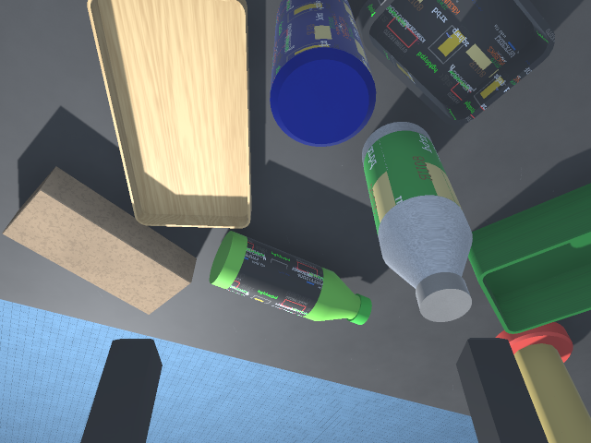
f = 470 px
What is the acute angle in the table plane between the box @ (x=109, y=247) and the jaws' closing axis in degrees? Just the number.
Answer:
46
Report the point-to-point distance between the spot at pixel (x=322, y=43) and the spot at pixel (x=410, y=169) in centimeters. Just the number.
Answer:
13.9
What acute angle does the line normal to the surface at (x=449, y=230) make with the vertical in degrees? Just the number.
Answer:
63
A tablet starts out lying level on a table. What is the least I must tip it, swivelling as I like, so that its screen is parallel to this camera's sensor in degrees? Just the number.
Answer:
40
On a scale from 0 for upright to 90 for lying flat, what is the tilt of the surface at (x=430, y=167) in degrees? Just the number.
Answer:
0
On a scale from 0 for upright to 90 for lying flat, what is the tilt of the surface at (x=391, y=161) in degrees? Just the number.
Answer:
0
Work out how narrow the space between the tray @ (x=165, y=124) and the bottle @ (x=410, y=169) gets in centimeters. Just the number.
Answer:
9.6
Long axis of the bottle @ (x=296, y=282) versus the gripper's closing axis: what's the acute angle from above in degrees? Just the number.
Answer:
29
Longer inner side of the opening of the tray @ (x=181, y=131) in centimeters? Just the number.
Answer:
19.6
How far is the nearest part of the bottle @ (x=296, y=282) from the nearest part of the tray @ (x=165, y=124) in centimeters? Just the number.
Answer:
0.5
